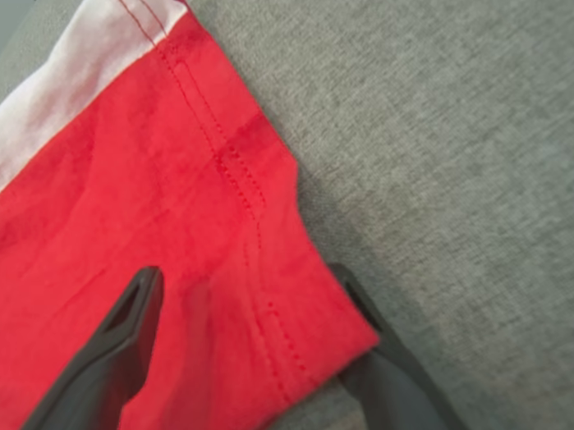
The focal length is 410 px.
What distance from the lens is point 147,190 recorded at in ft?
0.402

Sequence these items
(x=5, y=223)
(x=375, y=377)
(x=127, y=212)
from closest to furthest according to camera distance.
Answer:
(x=375, y=377) < (x=127, y=212) < (x=5, y=223)

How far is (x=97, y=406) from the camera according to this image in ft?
0.207

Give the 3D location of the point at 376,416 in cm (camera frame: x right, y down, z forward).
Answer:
(1.6, 3.6, 7.3)

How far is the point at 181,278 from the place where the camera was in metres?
0.110

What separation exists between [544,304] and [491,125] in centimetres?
3.6

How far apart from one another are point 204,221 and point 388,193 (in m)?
0.048

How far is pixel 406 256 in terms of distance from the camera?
0.089 m

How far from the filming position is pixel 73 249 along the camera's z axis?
0.437 ft

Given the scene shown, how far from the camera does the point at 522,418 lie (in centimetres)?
7.5

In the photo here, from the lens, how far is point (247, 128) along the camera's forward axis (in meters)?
0.112

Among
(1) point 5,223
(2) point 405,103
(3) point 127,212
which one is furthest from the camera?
(1) point 5,223

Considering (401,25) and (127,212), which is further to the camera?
(127,212)

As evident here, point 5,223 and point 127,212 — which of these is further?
point 5,223

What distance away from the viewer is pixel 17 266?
0.480 ft

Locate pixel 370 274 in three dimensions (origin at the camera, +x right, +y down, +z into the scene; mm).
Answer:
(18, 13, 91)

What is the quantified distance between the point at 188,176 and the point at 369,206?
0.173 ft

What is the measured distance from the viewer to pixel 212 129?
0.383 feet

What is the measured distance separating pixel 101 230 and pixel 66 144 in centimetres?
4.1

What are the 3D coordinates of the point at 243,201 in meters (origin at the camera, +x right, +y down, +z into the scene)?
(-0.011, -0.004, 0.107)

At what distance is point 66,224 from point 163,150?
0.050 metres
